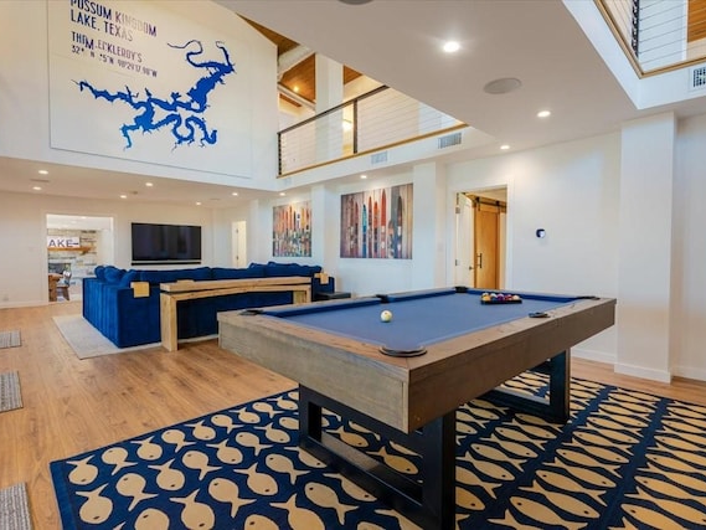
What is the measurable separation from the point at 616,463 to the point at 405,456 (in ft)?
4.04

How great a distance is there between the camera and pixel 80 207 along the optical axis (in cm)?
892

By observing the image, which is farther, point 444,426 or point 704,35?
point 704,35

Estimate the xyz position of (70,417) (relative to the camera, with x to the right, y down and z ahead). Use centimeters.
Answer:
(-211, 114, 281)

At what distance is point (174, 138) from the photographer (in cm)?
667

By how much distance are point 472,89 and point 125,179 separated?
6319mm

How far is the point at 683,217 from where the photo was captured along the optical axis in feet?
11.6

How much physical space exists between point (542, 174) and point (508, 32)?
2.75m

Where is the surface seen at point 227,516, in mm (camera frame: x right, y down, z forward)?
(-581, 1174, 1720)

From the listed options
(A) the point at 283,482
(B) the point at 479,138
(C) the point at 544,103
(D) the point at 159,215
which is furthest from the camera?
(D) the point at 159,215

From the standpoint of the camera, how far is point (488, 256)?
6.72 metres

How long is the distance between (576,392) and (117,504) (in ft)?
11.1

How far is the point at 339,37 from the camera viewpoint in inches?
88.0

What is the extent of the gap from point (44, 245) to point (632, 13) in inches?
436

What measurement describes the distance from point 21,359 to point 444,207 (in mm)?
5658

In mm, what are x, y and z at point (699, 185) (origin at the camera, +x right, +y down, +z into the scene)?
(3401, -779, 3450)

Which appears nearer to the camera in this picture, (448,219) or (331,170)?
(448,219)

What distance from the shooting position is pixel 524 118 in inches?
139

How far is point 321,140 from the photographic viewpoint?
25.2 feet

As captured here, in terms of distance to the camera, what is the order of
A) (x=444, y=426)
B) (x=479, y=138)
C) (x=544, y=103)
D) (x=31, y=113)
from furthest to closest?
1. (x=31, y=113)
2. (x=479, y=138)
3. (x=544, y=103)
4. (x=444, y=426)

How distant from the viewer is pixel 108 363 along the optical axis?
414 cm

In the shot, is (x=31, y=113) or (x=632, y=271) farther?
(x=31, y=113)

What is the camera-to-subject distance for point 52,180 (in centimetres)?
681
